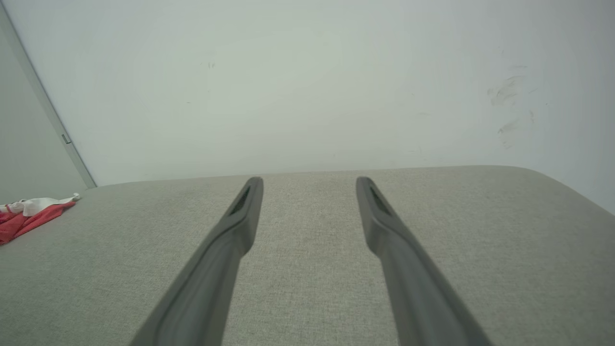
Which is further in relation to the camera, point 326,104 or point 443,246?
point 326,104

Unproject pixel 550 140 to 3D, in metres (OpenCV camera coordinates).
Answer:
(0.630, -0.077, 0.572)

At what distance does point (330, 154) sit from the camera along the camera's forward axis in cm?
69.7

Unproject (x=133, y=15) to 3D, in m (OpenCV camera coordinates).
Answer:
(-0.478, -0.429, 0.626)

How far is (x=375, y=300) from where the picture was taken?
226 mm

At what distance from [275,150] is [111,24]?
1.940ft

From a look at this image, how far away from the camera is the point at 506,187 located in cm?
37.5

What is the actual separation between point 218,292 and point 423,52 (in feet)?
2.139

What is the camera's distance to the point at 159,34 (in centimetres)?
63.6

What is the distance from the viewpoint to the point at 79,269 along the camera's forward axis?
31.1 centimetres

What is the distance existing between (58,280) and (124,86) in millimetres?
641

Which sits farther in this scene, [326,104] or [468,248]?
[326,104]

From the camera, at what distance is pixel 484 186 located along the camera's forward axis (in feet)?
1.268

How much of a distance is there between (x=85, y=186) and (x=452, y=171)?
4.041 feet

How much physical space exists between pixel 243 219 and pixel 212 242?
0.043ft

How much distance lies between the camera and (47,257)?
1.126 ft

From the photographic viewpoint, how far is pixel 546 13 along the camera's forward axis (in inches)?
18.53

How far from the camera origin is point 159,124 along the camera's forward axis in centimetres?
75.9

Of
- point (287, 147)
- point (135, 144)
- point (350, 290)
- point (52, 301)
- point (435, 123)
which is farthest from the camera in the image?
point (135, 144)

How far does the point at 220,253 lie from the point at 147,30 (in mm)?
815

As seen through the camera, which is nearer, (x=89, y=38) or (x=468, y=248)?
(x=468, y=248)

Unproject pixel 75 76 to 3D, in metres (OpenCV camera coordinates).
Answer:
(-0.757, -0.307, 0.735)

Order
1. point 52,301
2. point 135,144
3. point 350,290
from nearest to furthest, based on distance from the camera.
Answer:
1. point 350,290
2. point 52,301
3. point 135,144
